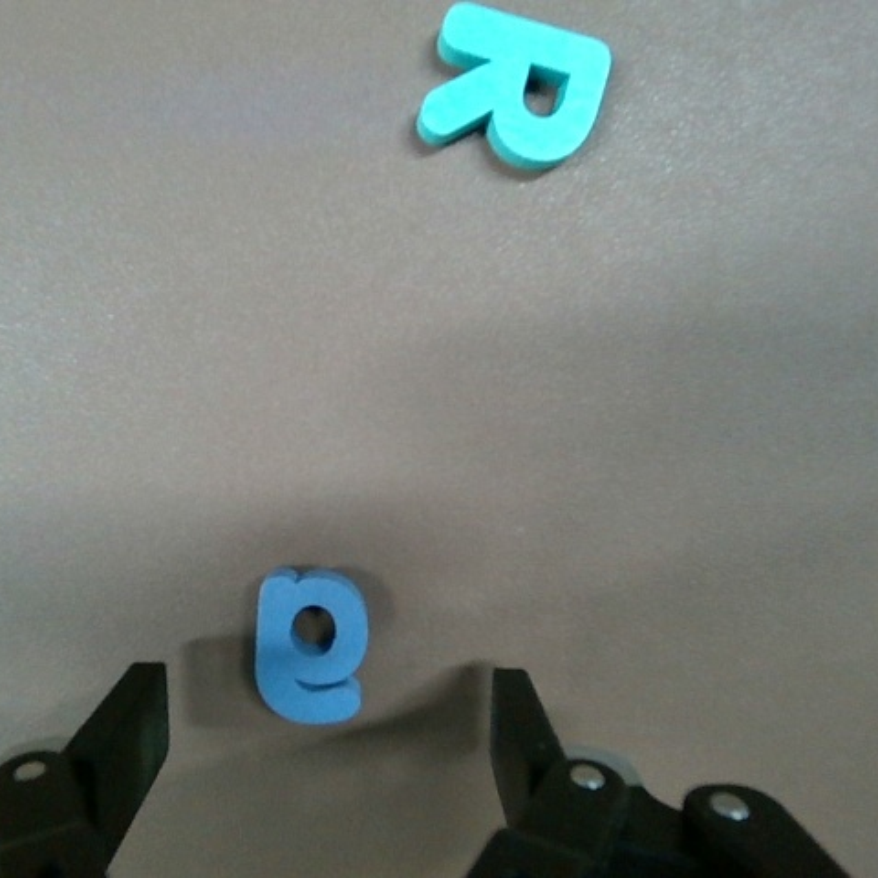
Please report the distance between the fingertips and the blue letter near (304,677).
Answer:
1.9 centimetres
